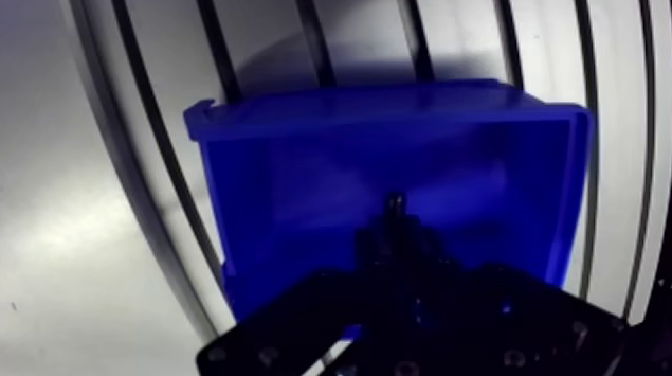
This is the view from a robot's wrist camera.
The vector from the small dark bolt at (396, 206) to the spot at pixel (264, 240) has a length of 84 mm.
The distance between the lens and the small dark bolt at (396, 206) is 186 mm.
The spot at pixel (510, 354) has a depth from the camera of 81 mm.
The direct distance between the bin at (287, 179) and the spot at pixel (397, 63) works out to 87 mm.
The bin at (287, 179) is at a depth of 224 mm.
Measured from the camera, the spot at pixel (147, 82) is 212 mm away.
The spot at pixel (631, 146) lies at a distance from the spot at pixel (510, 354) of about 206 mm.
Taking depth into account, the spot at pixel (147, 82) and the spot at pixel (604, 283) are 341 mm apart.
